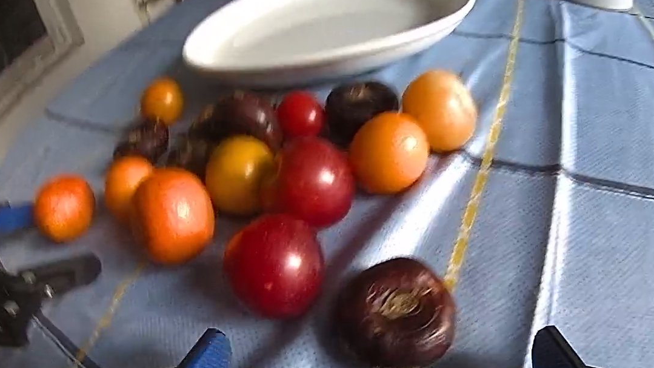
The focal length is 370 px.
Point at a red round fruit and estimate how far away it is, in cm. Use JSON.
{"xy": [274, 260], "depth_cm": 12.2}
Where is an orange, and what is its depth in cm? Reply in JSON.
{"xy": [388, 150], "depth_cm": 15.8}
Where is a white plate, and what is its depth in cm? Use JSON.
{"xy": [358, 19], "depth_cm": 31.4}
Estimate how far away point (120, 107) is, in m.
0.30
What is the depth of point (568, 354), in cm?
8.8
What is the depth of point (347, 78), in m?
0.25
